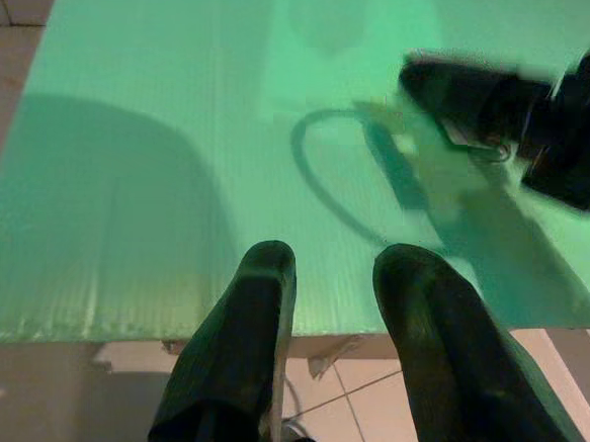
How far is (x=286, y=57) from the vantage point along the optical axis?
236 millimetres

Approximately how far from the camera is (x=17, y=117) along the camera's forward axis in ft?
0.570

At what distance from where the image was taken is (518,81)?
0.194 m

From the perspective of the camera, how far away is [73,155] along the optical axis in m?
0.172

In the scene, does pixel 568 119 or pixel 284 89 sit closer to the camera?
pixel 568 119

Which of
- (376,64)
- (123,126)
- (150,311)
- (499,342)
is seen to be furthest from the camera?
(376,64)

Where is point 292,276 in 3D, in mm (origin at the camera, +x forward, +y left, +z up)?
(95, 0, -13)

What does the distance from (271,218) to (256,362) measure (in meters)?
0.123

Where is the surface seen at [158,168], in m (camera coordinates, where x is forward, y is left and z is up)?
(0.180, 0.059, 0.023)

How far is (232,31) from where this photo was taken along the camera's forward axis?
0.770 feet

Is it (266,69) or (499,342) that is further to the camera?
(266,69)

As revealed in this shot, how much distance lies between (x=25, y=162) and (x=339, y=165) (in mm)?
137

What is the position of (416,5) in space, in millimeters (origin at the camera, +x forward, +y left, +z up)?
(315, -95, 168)

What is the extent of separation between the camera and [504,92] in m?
0.199

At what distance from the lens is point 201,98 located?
0.204 metres

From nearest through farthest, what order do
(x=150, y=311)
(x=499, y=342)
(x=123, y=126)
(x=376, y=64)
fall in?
(x=499, y=342) → (x=150, y=311) → (x=123, y=126) → (x=376, y=64)

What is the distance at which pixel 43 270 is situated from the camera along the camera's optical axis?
0.150 meters

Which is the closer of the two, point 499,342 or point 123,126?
point 499,342

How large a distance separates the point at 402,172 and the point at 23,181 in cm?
17.2

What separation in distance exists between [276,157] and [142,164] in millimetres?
61

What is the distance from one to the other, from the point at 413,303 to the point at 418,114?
0.621 ft

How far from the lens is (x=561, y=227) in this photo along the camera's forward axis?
22.8 centimetres

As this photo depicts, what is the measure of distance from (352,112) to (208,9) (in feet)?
0.341
